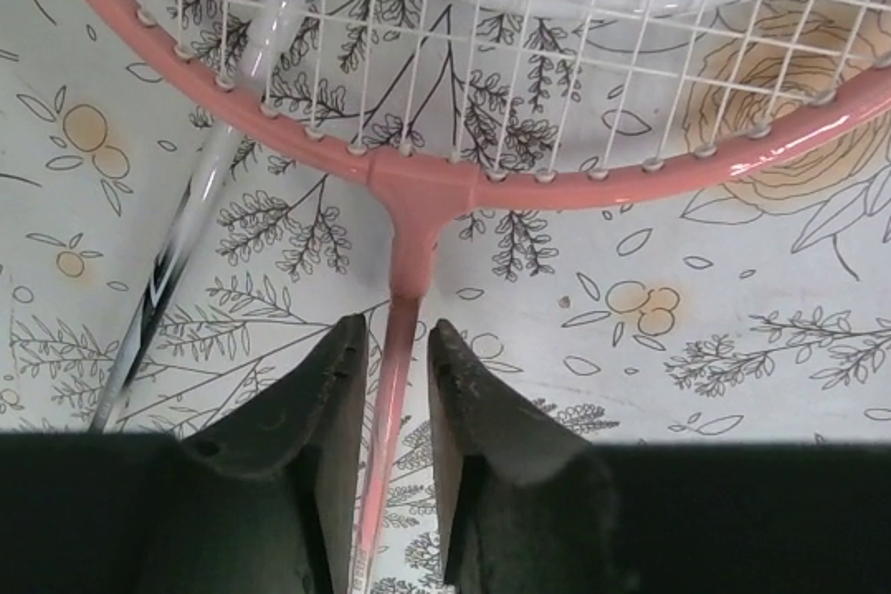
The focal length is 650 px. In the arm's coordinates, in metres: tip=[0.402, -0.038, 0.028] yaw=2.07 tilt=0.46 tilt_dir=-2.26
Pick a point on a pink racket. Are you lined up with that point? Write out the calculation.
Pink racket: at (567, 27)
Where the gripper would land: (397, 324)
Offset right in the picture: about 0.032 m
Offset up in the picture: about 0.068 m
Picture right, in the arm's axes = (cos(yaw), sin(yaw)) = (cos(2.07), sin(2.07)) = (-0.479, 0.878)
Picture up, in the arm's axes = (-sin(yaw), cos(yaw)) = (-0.878, -0.479)
Move = offset right * picture right + offset up * picture up = 0.032 * (-0.479, 0.878) + 0.068 * (-0.878, -0.479) = (-0.075, -0.004) m
New position = tip + move = (0.402, -0.038) + (-0.075, -0.004) = (0.327, -0.042) m
Length of the move = sqrt((-0.075)^2 + (-0.004)^2) = 0.075 m
Lined up (within 0.02 m)? 0.075 >= 0.02, so no
